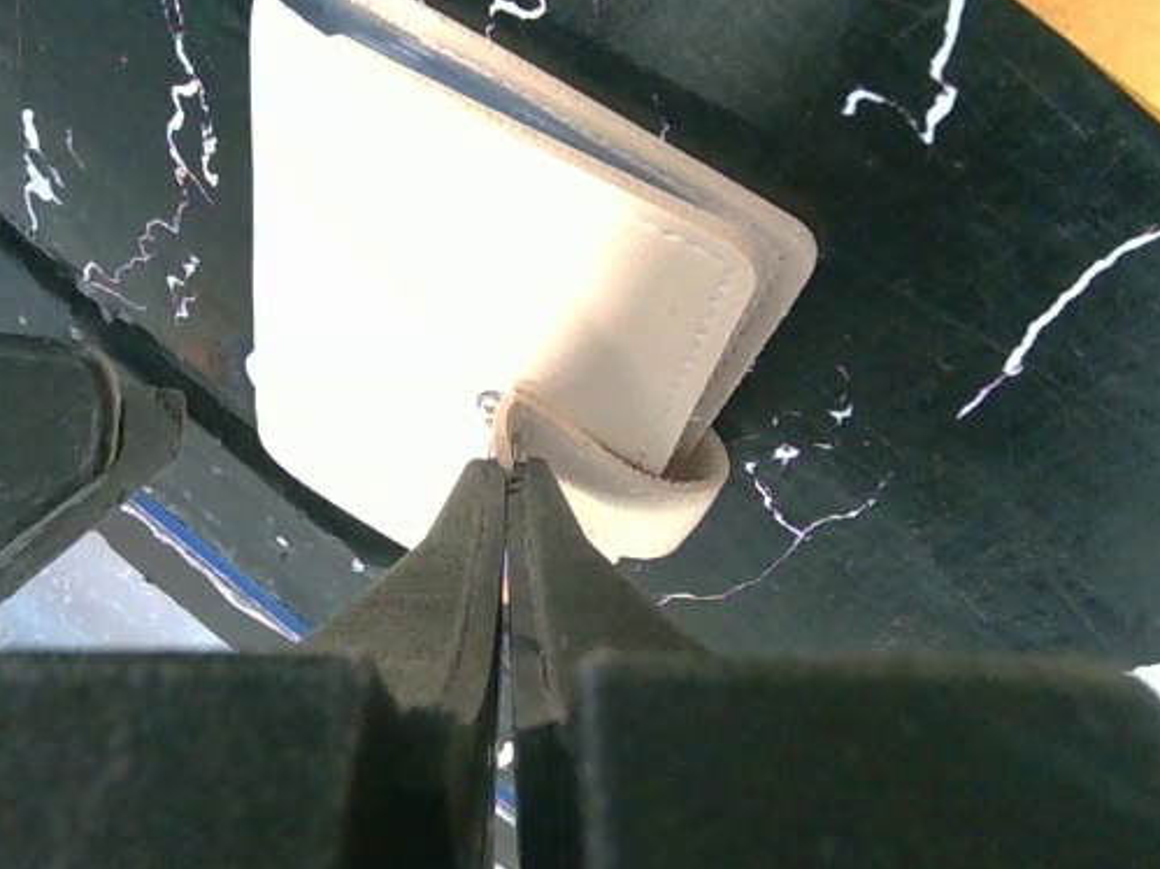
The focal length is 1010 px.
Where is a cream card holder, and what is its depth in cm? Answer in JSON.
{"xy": [528, 286], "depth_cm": 12.9}
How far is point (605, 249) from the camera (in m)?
0.118
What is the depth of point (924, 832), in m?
0.030
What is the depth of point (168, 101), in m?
0.174
